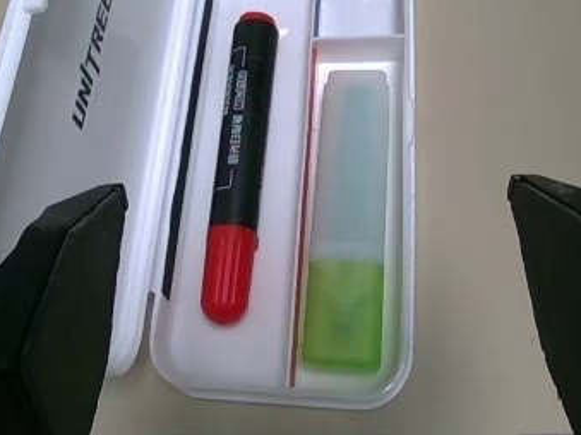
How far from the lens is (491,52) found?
266mm

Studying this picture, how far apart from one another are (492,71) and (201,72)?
116 mm

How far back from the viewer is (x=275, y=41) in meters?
0.272

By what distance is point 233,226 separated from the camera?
0.781 ft

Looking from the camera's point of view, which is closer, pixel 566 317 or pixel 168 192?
pixel 566 317

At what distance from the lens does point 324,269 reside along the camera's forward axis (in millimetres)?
238

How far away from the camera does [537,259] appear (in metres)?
0.113

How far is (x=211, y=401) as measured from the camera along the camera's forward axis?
23.0 cm

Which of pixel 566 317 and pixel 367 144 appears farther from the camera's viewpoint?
pixel 367 144

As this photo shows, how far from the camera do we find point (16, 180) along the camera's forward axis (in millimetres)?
180

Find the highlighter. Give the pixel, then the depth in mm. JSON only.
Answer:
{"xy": [348, 221], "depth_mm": 243}

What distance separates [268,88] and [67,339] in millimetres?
184

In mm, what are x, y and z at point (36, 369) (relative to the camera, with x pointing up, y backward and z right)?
(-19, -83, -31)

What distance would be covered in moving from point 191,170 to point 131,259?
4.5cm

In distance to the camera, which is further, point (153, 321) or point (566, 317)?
point (153, 321)

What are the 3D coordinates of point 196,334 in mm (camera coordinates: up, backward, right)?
(-40, -237, -33)

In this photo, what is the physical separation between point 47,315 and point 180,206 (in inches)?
6.55

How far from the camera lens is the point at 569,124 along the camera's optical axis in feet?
0.821
